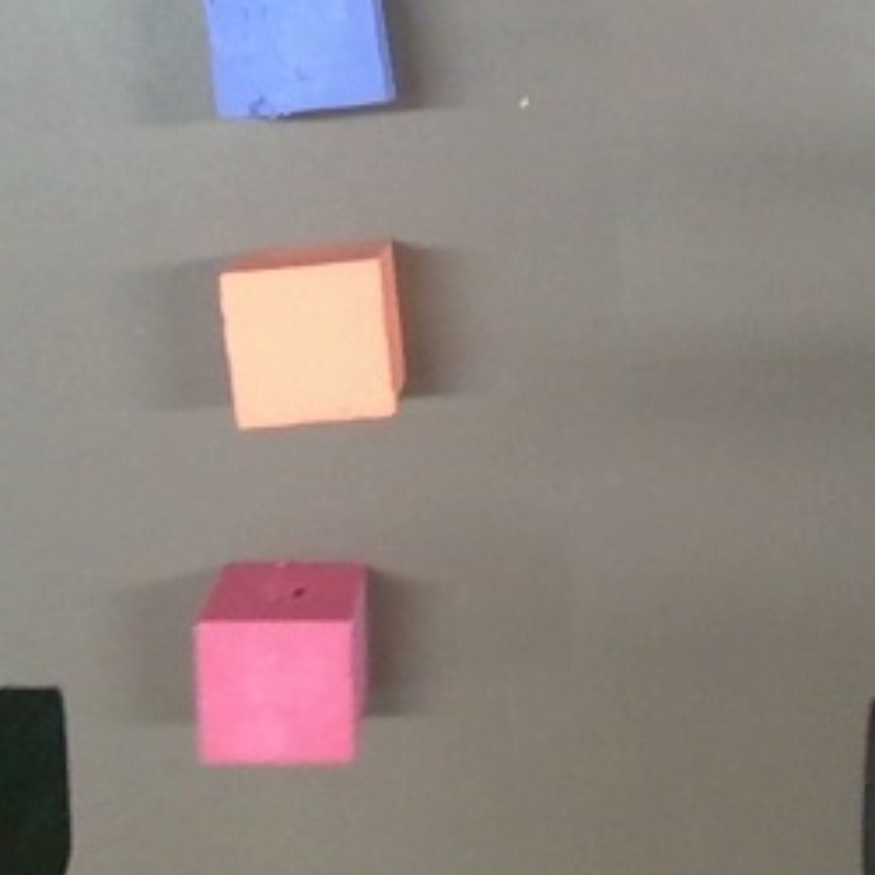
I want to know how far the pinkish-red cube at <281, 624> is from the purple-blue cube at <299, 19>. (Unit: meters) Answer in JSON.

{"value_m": 0.230}

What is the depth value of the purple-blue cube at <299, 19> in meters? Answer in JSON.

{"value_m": 0.487}

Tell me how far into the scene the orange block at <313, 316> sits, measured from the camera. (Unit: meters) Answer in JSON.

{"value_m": 0.504}

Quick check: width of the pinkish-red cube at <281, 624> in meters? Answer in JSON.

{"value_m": 0.064}

